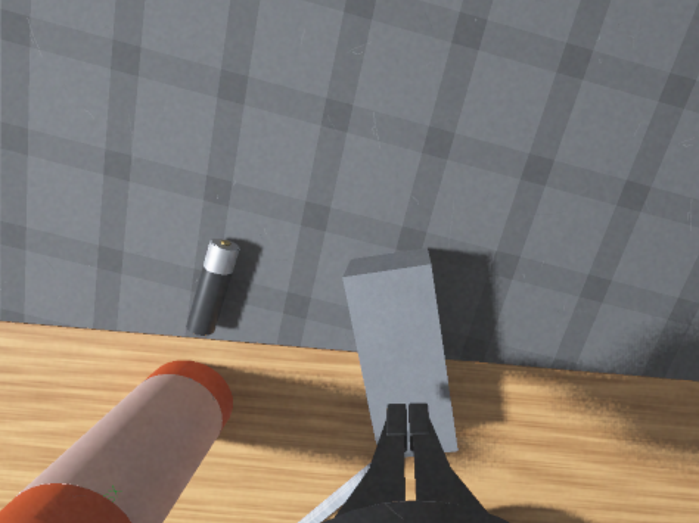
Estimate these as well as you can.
the pencil near (x=314, y=516)/the battery near (x=213, y=286) closer to camera: battery
larger camera distance the point at (x=378, y=44) or the bottle near (x=95, y=503): point at (x=378, y=44)
range the point at (x=378, y=44) to the pencil near (x=314, y=516) (inches): 10.4
the block near (x=400, y=338) depth from viewpoint (inches): 7.5
foreground pick, the point at (x=602, y=335) vs the point at (x=682, y=75): point at (x=682, y=75)
